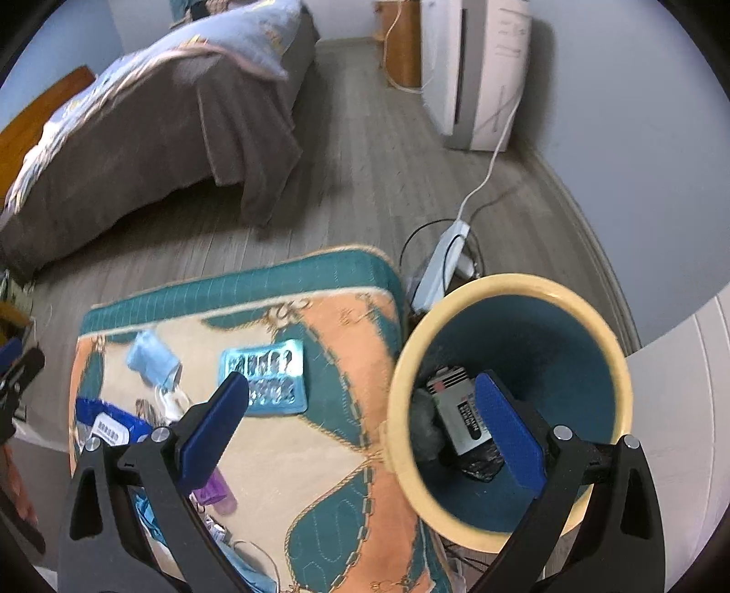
The scene depth at the bin at [510, 292] is 24.7 centimetres.
Looking through the camera, the patterned rug at [292, 456] is about 21.5 centimetres away.
Straight-line distance, the patterned rug at [292, 456] to the bin at [510, 292]: 25.5 centimetres.
Straight-line distance, pixel [464, 195] to pixel [265, 84]: 59.3 centimetres.
Straight-line distance, pixel [553, 411] to pixel [207, 254]: 80.8 centimetres.
Pixel [207, 254] is at a depth of 65.7 centimetres.
From the viewpoint of this photo, pixel [553, 411] is 29.5 centimetres away.
